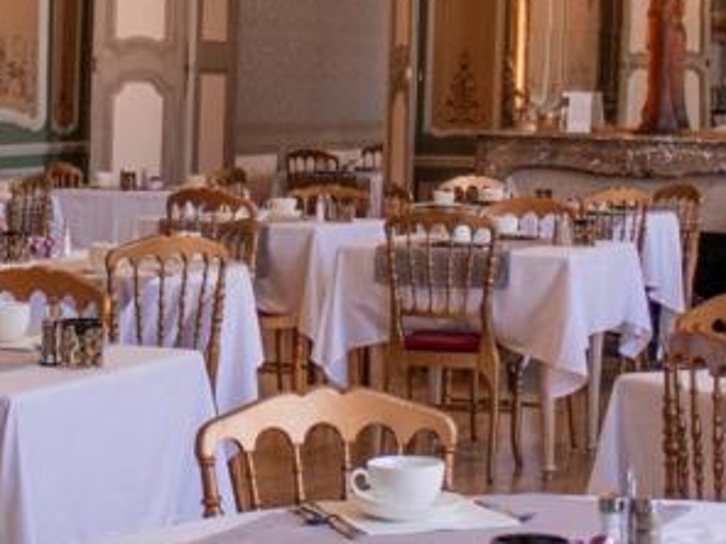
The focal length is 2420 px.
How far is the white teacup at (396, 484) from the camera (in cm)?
325.4
